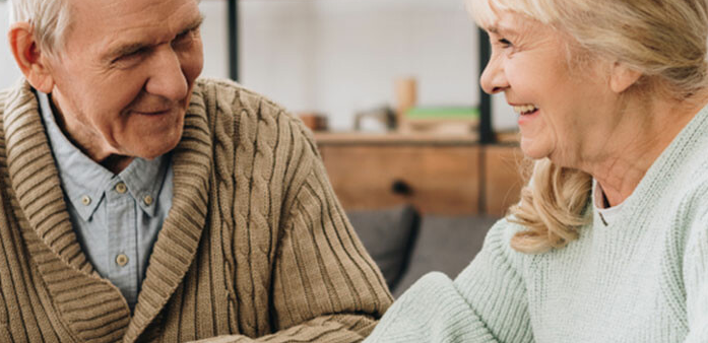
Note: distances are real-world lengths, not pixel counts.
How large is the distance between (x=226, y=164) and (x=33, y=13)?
32 cm

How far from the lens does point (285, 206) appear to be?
5.30ft

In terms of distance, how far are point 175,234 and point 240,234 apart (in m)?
0.10

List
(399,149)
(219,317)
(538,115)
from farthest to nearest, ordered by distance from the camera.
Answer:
1. (399,149)
2. (219,317)
3. (538,115)

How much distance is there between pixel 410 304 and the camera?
57.9 inches

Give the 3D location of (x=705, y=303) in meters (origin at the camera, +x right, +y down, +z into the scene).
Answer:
(0.31, 0.12, 1.06)

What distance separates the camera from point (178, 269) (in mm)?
1511

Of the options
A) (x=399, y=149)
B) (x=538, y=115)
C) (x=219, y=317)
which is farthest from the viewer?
(x=399, y=149)

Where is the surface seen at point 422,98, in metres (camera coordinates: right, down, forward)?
(0.23, -0.25, 4.05)

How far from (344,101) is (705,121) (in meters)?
2.94

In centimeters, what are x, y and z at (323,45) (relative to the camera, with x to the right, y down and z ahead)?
(-11, -44, 414)

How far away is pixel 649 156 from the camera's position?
1290 millimetres

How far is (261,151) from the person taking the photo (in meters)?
1.62

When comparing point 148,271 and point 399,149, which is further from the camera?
point 399,149

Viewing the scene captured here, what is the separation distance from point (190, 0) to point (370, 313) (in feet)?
1.55

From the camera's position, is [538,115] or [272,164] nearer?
[538,115]

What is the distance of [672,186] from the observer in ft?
4.02

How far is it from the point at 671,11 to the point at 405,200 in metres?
2.45

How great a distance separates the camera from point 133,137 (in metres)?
1.49

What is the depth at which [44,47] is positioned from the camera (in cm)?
147

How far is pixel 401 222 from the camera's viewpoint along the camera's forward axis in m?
3.24

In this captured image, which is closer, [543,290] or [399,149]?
[543,290]

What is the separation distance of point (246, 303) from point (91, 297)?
8.2 inches
